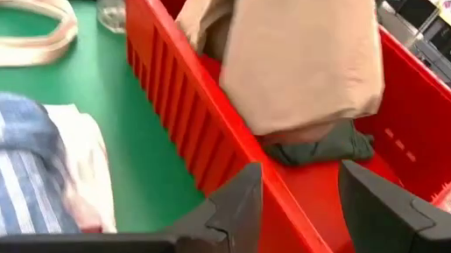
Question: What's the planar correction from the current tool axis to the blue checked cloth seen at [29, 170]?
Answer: 23.4 centimetres left; 7.1 centimetres down

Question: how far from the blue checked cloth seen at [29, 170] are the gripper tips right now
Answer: 27.9 centimetres

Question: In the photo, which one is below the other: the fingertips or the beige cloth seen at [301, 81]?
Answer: The fingertips

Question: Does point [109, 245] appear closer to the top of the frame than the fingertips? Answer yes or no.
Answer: No

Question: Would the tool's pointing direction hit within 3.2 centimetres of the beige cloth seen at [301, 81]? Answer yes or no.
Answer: Yes

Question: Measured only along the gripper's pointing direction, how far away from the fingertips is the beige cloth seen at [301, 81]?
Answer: 17.4 centimetres

